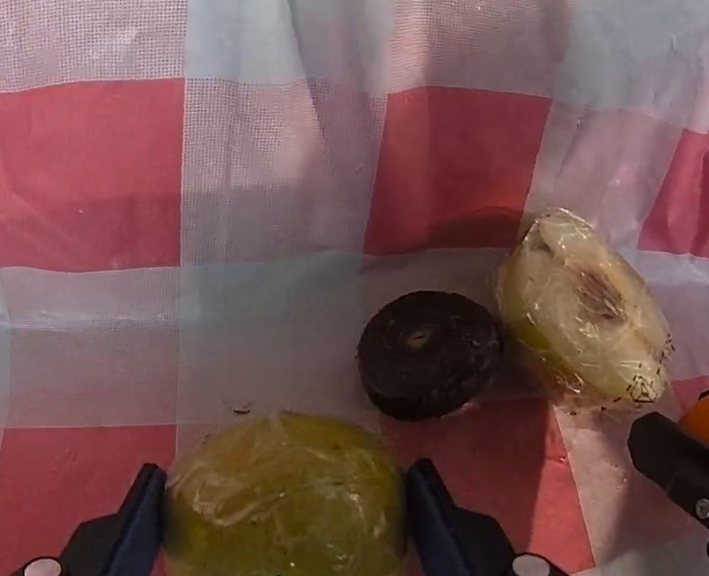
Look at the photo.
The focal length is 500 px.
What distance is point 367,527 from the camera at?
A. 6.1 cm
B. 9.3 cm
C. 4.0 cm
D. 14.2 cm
B

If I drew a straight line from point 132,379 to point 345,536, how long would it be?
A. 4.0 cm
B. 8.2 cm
B

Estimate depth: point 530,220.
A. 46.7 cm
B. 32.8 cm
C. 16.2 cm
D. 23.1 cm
C

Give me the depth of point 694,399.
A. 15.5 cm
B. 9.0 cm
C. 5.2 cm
A

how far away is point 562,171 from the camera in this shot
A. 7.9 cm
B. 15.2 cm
B

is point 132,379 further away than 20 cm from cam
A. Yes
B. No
B

